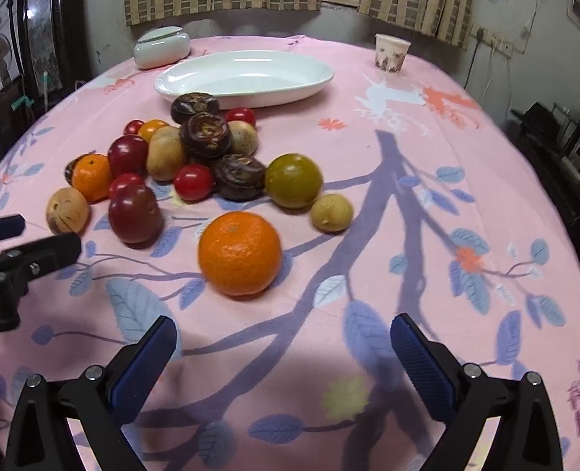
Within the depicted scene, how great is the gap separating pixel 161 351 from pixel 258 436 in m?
0.064

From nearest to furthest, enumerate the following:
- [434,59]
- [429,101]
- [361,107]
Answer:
[361,107] < [429,101] < [434,59]

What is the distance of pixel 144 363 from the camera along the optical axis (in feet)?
0.240

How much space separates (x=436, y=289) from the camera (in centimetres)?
15.0

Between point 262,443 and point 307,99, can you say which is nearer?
point 262,443

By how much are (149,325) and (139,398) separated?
6.7 cm

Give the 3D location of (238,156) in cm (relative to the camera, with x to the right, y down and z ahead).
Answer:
(-4.0, -6.1, 19.0)

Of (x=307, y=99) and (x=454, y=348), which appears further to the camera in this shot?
(x=307, y=99)

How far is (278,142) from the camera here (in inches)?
9.44

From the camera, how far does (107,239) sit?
0.158 m

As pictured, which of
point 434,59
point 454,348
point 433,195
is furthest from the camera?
point 434,59

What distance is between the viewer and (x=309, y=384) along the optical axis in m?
0.115

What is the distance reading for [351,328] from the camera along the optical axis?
13.5cm

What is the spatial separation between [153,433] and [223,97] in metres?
0.283

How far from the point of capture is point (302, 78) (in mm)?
348

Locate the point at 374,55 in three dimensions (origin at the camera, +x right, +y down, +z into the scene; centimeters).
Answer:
(21.8, -46.1, 51.3)

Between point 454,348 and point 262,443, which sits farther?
point 454,348

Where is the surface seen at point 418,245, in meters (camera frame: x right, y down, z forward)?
(0.094, 0.006, 0.173)

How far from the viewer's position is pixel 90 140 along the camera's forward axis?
0.815 ft

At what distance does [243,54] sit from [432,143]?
35.8 cm

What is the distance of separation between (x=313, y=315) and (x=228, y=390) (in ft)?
0.204

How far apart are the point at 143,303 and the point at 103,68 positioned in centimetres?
167.8

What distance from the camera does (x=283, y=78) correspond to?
347 millimetres
